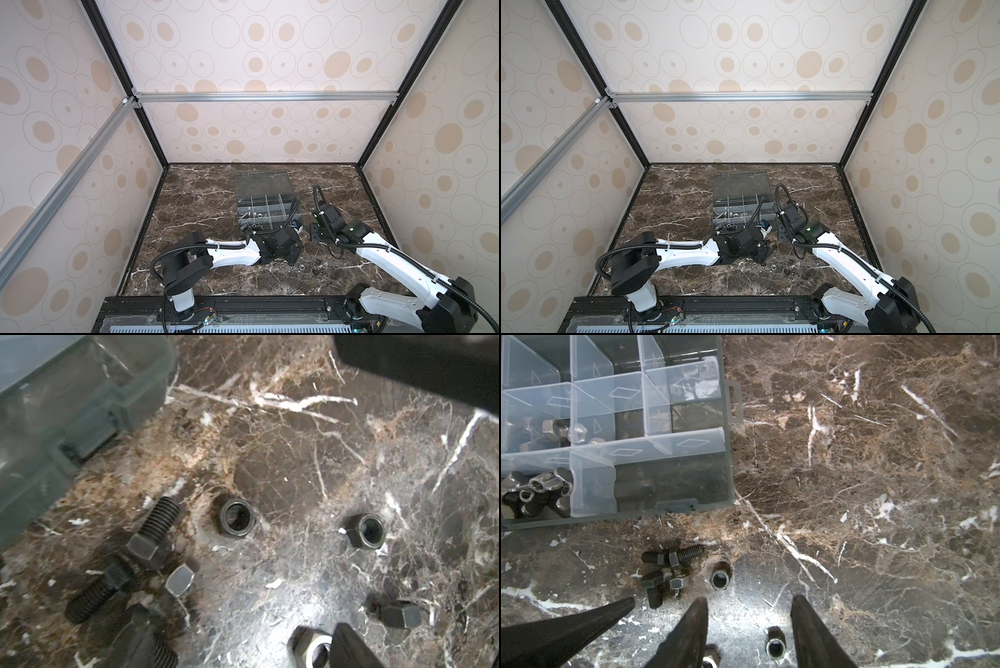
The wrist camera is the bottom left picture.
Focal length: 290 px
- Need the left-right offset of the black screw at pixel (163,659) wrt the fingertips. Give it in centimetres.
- left by 3.6 centimetres
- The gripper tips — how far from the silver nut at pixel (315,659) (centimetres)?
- 9.3 centimetres
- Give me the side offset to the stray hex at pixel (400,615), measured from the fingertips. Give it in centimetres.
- right by 9.3 centimetres
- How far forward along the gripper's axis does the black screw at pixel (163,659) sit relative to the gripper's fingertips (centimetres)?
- 2.3 centimetres
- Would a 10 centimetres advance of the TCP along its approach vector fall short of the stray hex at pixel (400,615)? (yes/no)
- no
